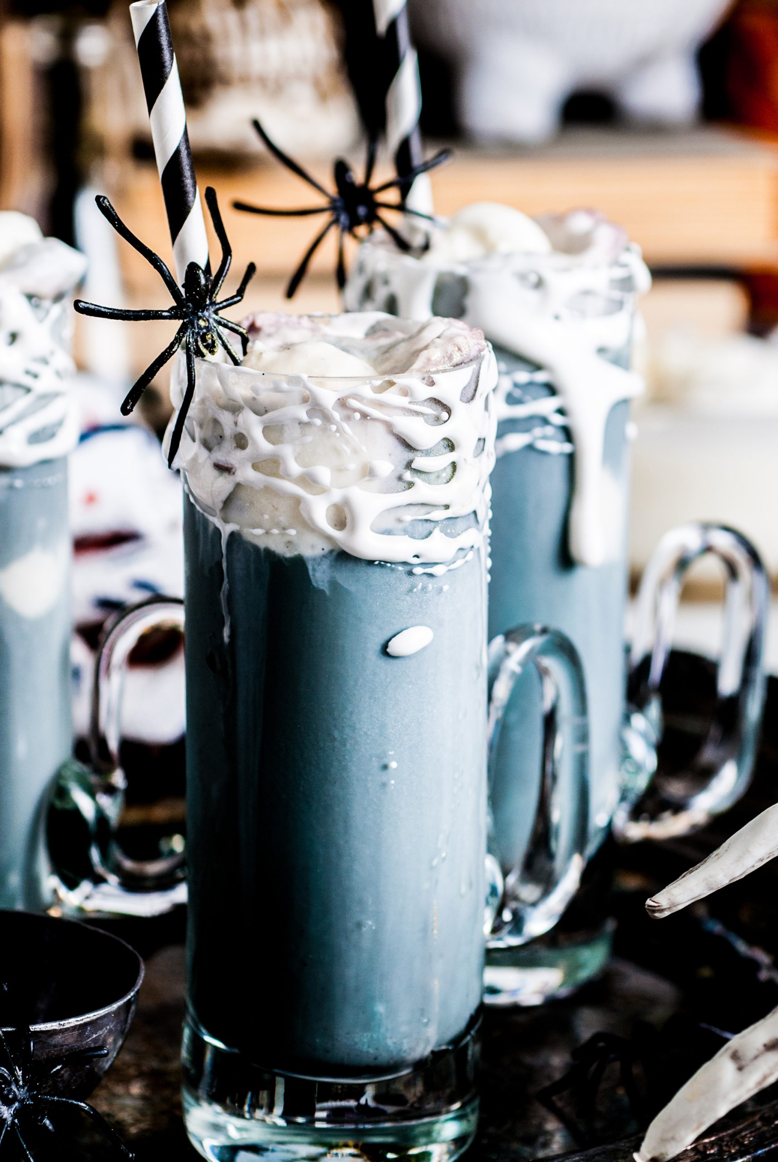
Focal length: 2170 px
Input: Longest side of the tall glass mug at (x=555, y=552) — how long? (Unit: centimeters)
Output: about 17.7 centimeters
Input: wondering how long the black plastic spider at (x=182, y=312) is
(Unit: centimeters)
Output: about 5.6 centimeters
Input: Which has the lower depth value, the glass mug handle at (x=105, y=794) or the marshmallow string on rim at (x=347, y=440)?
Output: the marshmallow string on rim
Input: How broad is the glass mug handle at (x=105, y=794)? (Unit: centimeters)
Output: about 3.3 centimeters
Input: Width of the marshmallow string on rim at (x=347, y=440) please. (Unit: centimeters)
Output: about 6.0 centimeters
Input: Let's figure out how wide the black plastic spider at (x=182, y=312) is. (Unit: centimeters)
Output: about 3.3 centimeters
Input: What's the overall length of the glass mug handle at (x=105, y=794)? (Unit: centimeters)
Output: about 7.0 centimeters
